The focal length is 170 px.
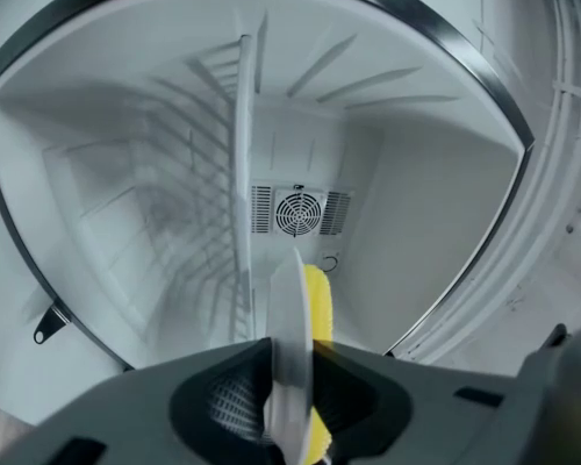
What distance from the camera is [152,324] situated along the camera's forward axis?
0.221 metres

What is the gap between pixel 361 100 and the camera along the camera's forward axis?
0.518 ft

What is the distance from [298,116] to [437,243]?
255 millimetres

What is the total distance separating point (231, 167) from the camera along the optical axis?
0.843 ft

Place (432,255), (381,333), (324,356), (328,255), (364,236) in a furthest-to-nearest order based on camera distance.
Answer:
(328,255) → (364,236) → (381,333) → (432,255) → (324,356)

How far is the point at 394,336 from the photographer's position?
231mm

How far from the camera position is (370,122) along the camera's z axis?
243mm

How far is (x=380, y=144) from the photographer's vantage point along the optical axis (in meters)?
0.270

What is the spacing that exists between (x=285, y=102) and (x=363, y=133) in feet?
0.430

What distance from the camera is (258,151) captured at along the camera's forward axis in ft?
0.833

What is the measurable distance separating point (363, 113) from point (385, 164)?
0.322ft

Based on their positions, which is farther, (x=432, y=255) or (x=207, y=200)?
(x=207, y=200)

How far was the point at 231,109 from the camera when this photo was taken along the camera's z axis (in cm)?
21.5

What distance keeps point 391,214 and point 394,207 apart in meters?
0.013

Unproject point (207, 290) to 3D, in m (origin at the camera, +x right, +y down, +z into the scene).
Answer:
(-0.180, 0.120, 0.343)

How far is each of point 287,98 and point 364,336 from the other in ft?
1.354

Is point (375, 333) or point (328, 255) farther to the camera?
point (328, 255)

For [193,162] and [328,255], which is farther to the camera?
[328,255]

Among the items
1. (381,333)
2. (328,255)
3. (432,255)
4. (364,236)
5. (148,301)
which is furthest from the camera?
(328,255)

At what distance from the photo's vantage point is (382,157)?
0.894 feet

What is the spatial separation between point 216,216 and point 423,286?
1.107 ft

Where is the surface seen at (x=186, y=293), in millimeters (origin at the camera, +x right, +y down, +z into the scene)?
(-221, 124, 325)

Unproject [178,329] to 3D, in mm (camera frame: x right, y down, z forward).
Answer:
(-205, 170, 256)
